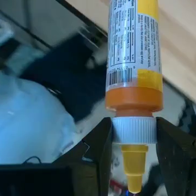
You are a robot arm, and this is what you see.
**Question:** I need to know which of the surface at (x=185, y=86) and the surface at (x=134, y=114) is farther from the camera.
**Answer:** The surface at (x=185, y=86) is the farther one.

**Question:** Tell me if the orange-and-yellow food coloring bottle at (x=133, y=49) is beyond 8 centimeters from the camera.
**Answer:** Yep

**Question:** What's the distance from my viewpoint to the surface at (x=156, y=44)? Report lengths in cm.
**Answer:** Around 10.5 centimeters.

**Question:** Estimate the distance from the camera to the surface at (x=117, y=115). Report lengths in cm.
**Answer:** The camera is 9.9 centimeters from the surface at (x=117, y=115).

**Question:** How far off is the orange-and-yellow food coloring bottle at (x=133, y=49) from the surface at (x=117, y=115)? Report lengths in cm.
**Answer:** They're about 3.8 centimeters apart.

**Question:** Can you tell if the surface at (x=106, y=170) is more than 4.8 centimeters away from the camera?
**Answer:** Yep

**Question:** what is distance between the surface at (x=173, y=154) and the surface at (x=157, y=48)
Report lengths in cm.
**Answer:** My estimate is 6.2 centimeters.

